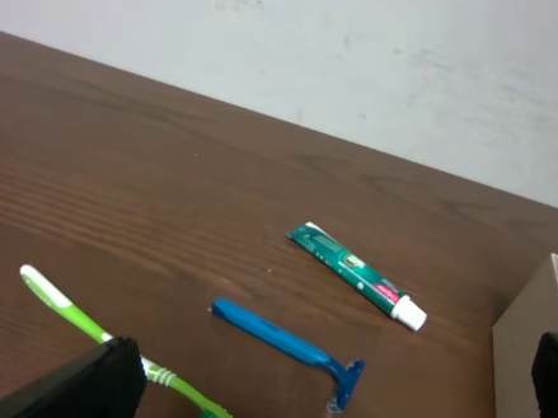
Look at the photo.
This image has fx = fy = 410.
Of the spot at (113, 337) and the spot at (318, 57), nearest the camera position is the spot at (113, 337).
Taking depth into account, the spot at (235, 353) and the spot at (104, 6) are 51.8 cm apart.
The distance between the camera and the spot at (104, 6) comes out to 58.4 cm.
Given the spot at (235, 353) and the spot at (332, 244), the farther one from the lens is the spot at (332, 244).
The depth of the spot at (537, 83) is 51.0 cm.
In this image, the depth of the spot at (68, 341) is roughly 26.7 cm.
